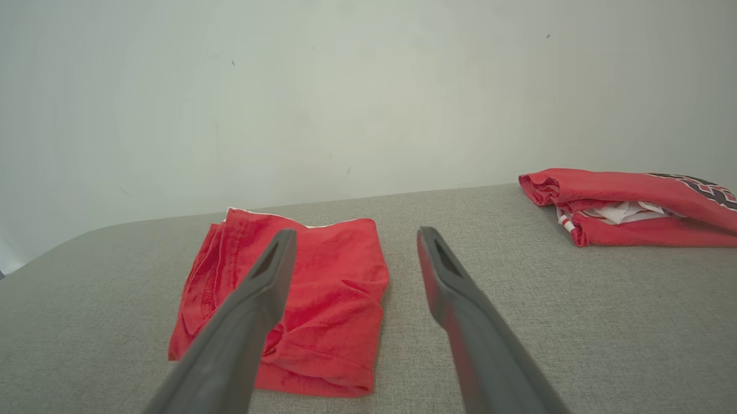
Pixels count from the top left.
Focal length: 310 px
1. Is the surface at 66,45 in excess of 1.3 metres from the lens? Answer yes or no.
no
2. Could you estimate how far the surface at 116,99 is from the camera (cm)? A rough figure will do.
67 centimetres or so.
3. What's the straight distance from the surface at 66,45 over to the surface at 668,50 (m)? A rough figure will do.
Estimated: 1.17 metres.
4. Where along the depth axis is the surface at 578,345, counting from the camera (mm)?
Estimated at 198 millimetres.
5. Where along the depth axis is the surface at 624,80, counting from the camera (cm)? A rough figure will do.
Around 53 centimetres.
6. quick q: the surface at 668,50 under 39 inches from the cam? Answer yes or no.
yes
